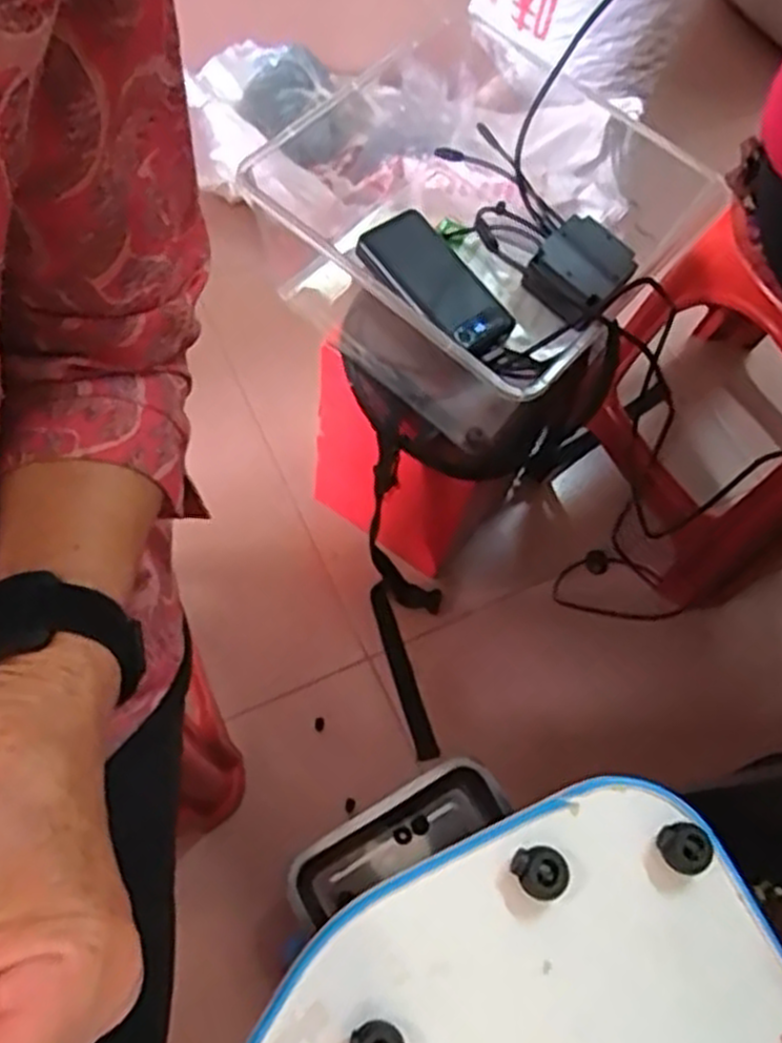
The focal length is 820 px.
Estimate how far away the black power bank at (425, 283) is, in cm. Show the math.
Edge pixels: (378, 224), (498, 346)
True size ≈ 15.8 cm
Size in pixels = √((498 − 378)² + (346 − 224)²) = 171 px
Depth = focal length × true size ÷ size in pixels = 820 × 15.8 ÷ 171 = 75.8 cm
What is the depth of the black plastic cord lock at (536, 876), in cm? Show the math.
Edge pixels: (509, 870), (569, 870)
True size ≈ 2.2 cm
Size in pixels = 569 − 509 = 60 px
Depth = focal length × true size ÷ size in pixels = 820 × 2.2 ÷ 60 = 30.1 cm
